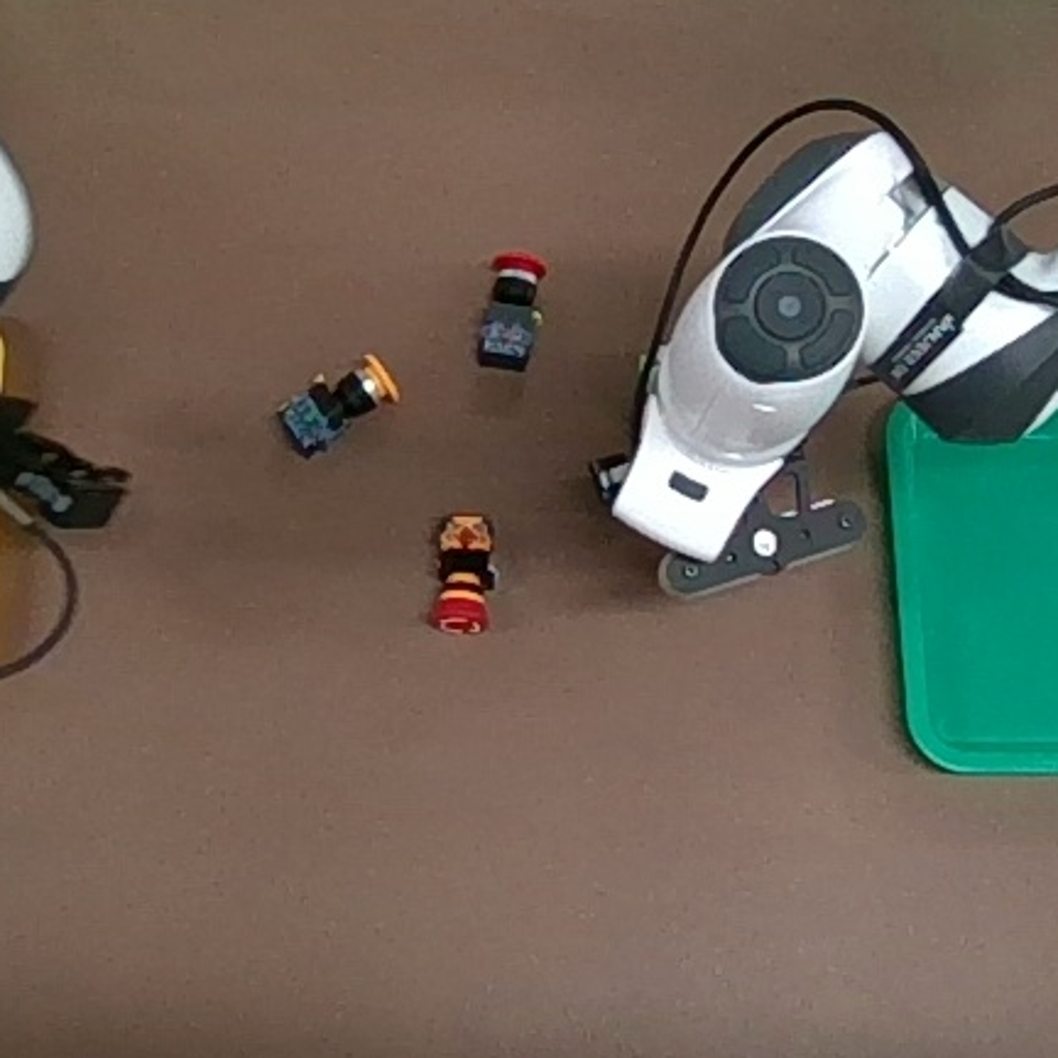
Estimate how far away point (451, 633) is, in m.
1.071
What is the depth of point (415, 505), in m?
1.104
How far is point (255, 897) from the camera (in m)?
1.019
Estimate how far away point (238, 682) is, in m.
1.063
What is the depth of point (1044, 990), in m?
0.997
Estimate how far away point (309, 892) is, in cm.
101.8
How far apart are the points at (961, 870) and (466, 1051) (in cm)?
33.5
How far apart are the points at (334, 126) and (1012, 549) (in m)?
0.578
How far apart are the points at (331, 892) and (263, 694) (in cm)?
13.8
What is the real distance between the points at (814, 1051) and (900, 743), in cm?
20.1
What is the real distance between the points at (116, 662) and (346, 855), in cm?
20.1
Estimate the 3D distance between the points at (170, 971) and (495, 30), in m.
0.714
